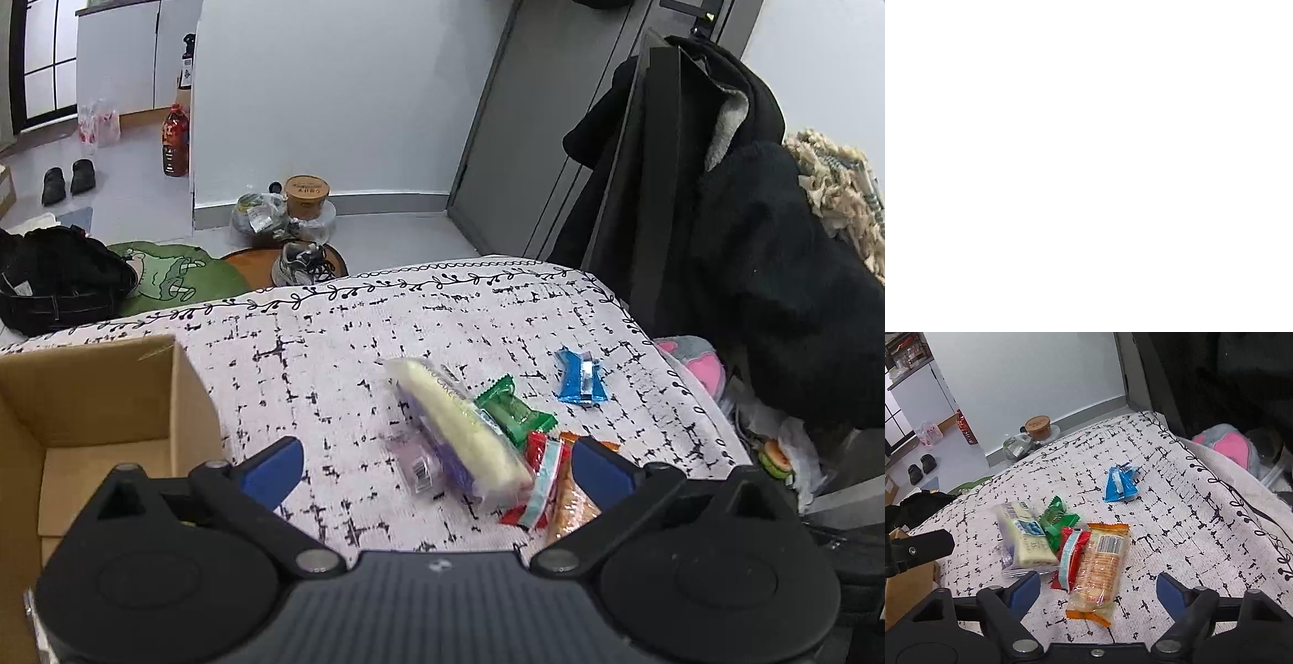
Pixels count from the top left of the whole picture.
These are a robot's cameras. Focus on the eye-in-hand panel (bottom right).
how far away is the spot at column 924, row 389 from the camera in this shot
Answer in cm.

181.3

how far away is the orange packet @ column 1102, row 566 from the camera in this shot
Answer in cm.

22.6

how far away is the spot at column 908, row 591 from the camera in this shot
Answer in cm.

22.4

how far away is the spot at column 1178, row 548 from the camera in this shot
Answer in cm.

23.4

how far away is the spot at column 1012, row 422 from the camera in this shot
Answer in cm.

130.1

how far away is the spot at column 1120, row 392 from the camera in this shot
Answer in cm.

141.7

